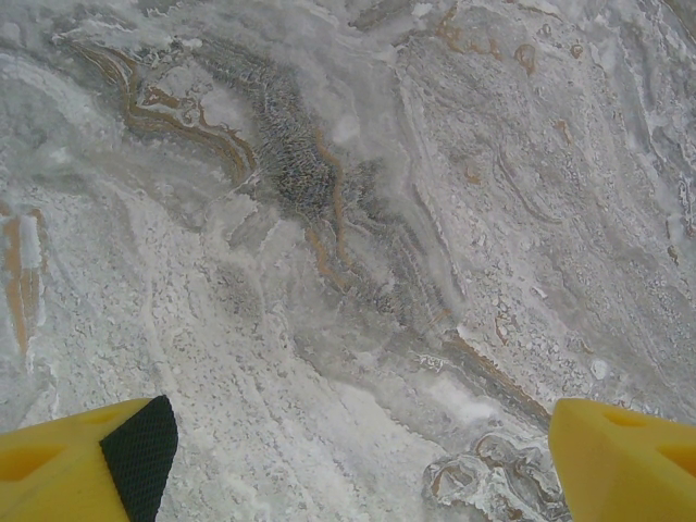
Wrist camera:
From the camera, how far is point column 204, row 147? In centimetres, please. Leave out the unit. 17.6
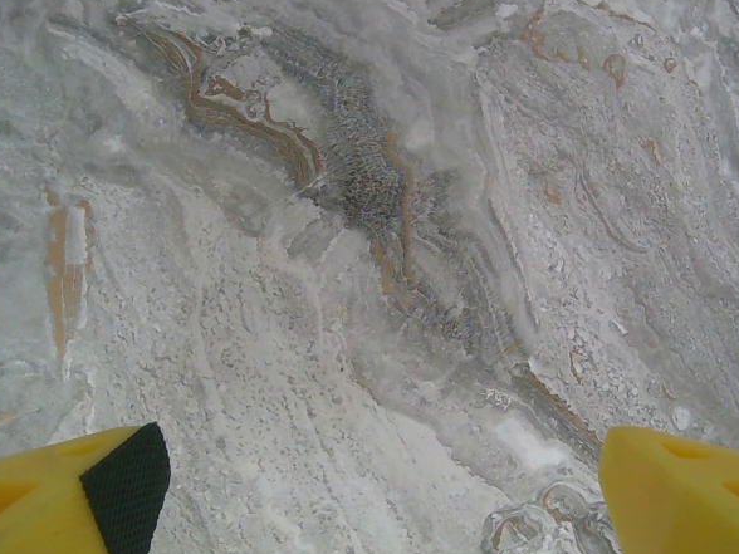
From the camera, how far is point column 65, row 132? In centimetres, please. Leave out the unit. 16.7
